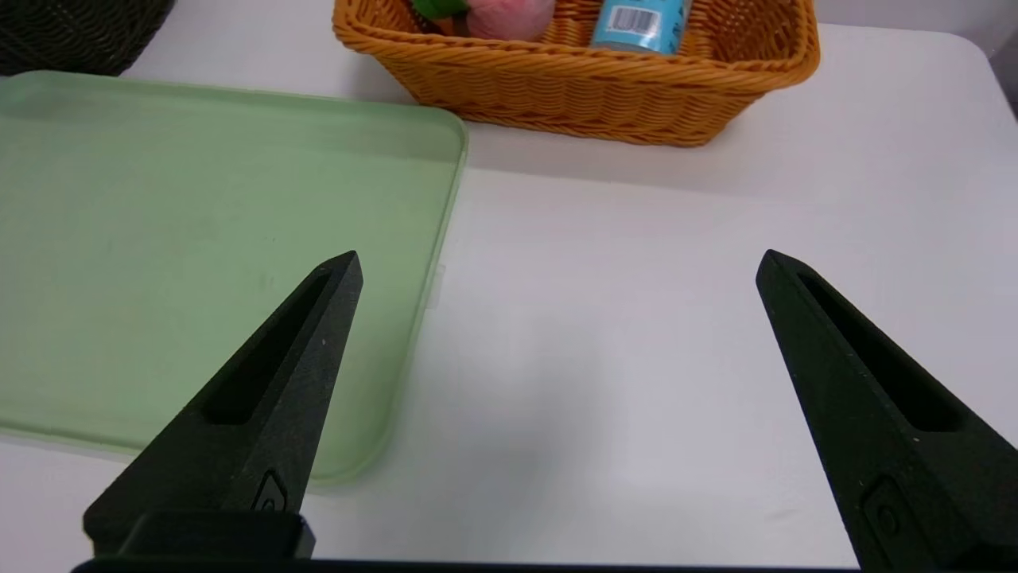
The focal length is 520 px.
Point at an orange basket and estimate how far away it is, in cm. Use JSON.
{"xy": [557, 86], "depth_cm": 32.9}
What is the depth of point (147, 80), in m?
0.422
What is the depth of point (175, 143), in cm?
38.2
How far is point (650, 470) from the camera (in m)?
0.262
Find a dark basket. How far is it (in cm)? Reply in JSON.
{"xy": [86, 37], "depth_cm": 38.3}
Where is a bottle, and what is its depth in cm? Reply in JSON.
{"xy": [641, 25], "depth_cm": 32.4}
